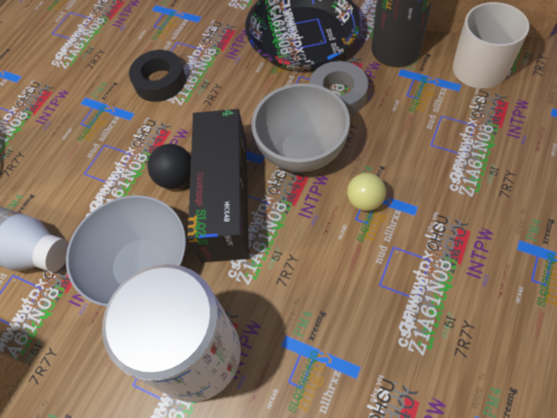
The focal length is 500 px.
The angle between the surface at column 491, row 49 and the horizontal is 89 deg.
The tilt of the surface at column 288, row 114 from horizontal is 51 deg.
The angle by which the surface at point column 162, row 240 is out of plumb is 46 deg.
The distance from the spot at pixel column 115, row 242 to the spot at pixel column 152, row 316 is 16.2 centimeters.
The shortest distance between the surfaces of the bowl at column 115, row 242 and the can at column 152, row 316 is 1.2 centimeters.
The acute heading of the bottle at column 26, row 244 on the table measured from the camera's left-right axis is 20 deg.
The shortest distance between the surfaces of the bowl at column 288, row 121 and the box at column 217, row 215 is 1.0 centimeters.
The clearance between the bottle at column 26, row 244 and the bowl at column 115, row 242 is 1.3 centimeters.
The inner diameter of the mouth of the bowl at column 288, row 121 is 8.3 centimeters.
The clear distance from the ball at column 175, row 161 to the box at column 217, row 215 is 0.6 centimeters.
